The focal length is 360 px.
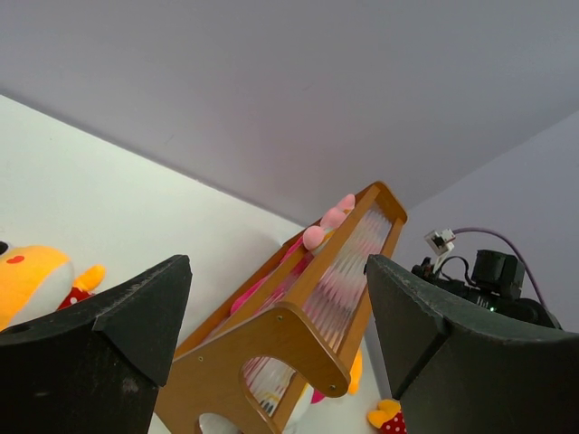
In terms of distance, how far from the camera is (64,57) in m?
0.534

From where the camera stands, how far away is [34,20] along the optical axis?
48.8 cm

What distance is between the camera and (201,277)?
0.660 m

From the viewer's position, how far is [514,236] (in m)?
0.831

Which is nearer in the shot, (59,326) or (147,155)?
(59,326)

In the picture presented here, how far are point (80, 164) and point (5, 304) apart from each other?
301mm

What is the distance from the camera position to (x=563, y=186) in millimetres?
791

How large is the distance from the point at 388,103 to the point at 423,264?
331mm

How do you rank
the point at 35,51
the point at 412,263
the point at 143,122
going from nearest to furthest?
the point at 35,51 → the point at 143,122 → the point at 412,263

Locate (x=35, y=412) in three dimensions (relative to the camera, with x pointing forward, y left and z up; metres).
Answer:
(0.065, 0.048, -0.035)

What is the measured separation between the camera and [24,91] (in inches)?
22.29

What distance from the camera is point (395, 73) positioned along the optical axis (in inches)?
26.15

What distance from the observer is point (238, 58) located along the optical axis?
1.921 ft

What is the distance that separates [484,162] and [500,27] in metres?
0.381

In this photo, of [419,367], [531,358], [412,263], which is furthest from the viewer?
[412,263]

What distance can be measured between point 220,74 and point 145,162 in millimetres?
238

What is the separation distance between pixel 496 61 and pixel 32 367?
0.831m

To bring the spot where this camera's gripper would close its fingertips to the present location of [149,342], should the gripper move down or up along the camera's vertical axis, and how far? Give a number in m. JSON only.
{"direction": "down", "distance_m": 0.022}

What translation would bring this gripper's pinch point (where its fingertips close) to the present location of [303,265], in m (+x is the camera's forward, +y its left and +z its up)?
(0.495, -0.026, -0.062)

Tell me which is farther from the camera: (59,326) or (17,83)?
(17,83)

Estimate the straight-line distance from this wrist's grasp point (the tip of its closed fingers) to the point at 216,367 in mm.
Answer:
299

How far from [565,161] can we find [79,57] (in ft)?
3.278

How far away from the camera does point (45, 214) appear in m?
0.512

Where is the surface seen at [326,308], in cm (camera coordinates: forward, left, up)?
(41.2, -4.0, -10.1)

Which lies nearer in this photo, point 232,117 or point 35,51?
point 35,51

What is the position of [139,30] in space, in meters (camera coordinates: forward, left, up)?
(0.522, 0.227, 0.286)

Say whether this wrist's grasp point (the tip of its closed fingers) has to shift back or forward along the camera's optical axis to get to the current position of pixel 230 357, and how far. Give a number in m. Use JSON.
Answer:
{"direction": "forward", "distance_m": 0.233}
